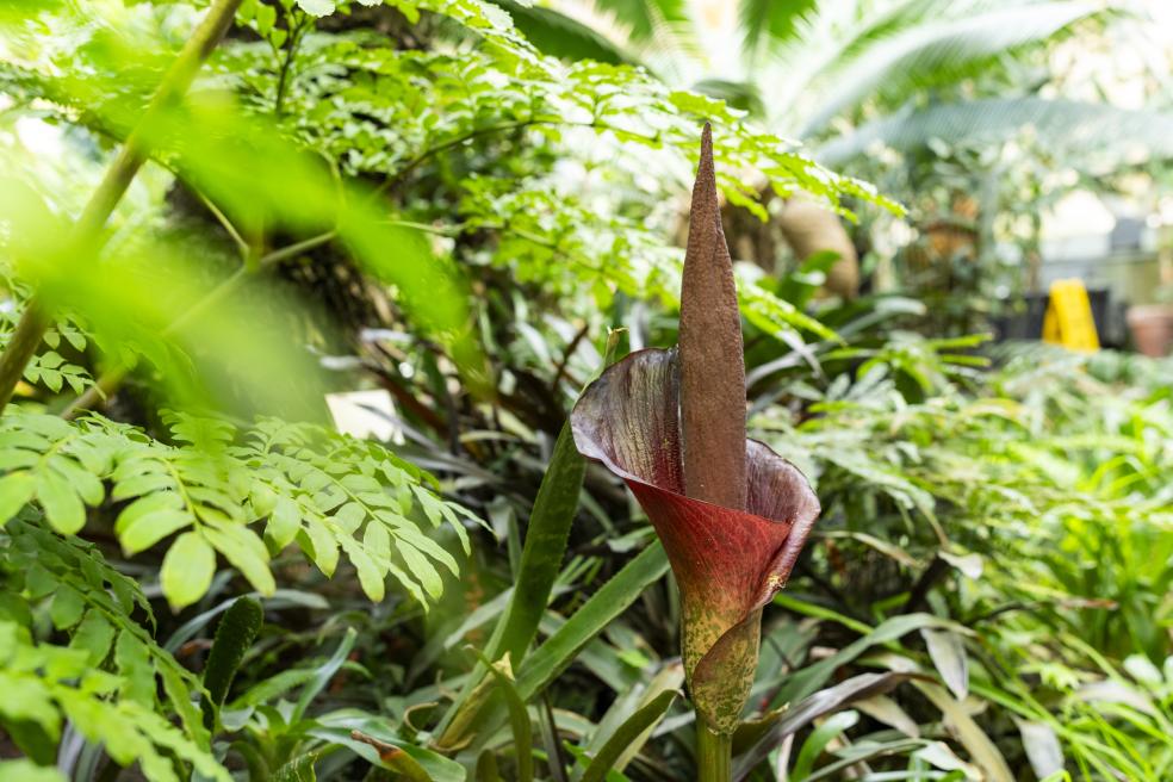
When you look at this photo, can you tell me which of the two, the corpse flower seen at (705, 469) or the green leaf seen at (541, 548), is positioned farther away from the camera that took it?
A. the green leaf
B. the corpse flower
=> A
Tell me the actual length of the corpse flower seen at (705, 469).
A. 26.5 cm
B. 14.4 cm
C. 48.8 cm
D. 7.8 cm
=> C
